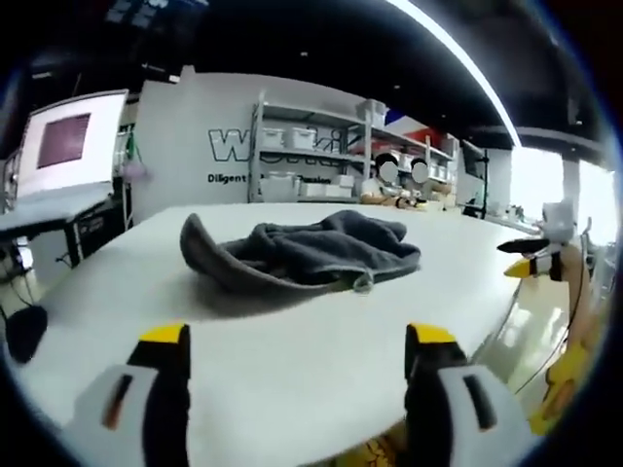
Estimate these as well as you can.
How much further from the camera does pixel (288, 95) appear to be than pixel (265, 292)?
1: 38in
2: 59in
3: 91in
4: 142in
3: 91in
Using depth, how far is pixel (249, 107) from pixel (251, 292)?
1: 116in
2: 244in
1: 116in
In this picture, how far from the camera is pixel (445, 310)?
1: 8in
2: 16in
1: 8in
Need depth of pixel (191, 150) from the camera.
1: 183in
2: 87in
2: 87in
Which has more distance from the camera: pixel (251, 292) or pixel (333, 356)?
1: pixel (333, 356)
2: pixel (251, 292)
2: pixel (251, 292)
